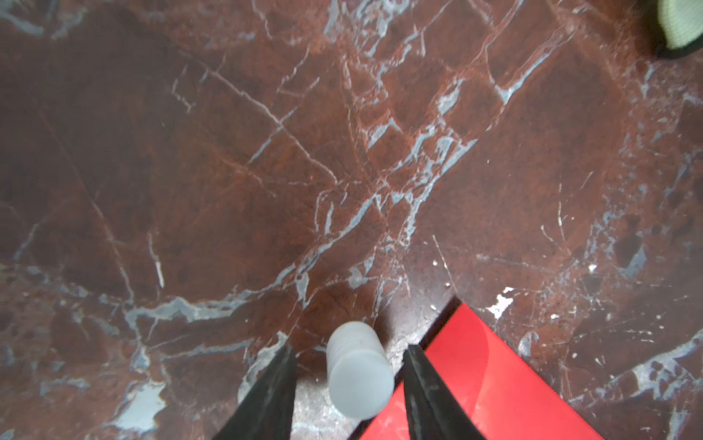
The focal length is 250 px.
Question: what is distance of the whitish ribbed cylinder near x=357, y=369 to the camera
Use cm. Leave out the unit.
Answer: 8.5

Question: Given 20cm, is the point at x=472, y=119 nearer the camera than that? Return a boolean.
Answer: True

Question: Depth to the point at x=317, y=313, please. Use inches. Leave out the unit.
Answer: 4.1

